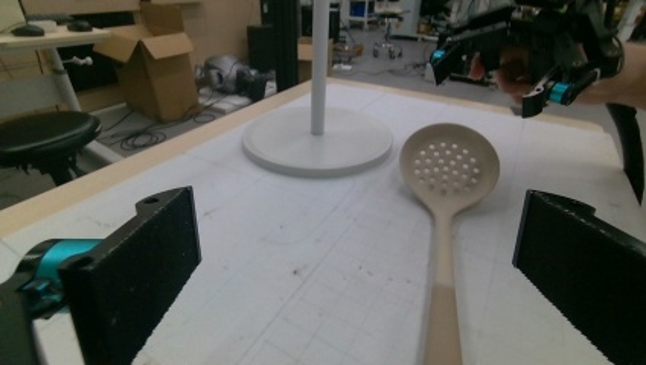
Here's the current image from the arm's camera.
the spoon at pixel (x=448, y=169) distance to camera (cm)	36.0
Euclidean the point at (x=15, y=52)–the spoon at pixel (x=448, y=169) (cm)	155.0
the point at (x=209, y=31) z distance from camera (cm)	260.7
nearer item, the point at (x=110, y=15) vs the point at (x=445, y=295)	point at (x=445, y=295)
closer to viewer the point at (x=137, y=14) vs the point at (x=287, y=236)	point at (x=287, y=236)
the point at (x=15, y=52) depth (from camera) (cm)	117.8
